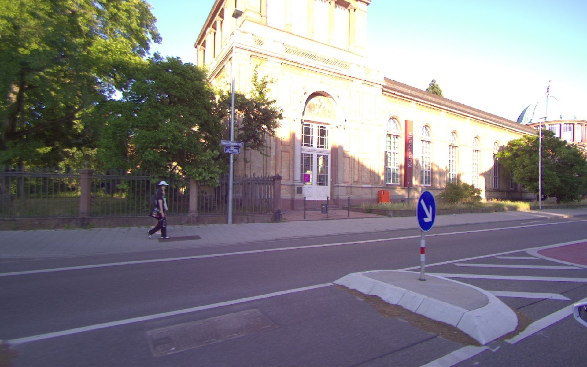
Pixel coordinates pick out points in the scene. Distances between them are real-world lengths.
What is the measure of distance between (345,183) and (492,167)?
2711cm

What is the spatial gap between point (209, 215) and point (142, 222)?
2.50m

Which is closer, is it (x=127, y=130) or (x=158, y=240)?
(x=158, y=240)

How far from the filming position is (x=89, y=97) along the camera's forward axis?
10583 mm

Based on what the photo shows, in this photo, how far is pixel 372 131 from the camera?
2355 centimetres

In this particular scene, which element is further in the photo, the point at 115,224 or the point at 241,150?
the point at 241,150

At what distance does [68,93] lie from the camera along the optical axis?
10081 millimetres

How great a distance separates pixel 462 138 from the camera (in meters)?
33.1

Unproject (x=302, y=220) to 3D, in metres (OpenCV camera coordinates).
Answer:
(0.30, 1.53, 13.60)

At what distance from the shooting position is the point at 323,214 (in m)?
15.8

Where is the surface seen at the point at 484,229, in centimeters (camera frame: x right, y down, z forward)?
(773, 173, 1233)

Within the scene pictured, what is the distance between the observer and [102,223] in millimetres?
10958

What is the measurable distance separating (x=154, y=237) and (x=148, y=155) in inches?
115

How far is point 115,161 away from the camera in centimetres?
1149

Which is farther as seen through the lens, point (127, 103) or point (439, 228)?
point (439, 228)

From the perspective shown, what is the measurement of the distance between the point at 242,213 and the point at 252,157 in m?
6.20

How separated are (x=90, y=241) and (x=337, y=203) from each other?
50.2 feet

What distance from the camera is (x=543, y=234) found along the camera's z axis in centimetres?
1112

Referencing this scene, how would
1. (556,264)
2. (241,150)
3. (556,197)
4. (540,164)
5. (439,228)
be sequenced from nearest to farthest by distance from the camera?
(556,264)
(439,228)
(241,150)
(540,164)
(556,197)

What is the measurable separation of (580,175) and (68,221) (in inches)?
1654

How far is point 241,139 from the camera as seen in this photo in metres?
15.1

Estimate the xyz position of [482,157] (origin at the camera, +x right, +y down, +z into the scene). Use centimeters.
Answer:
(2213, -317, 3567)

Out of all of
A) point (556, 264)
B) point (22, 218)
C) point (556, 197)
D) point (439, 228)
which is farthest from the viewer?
point (556, 197)
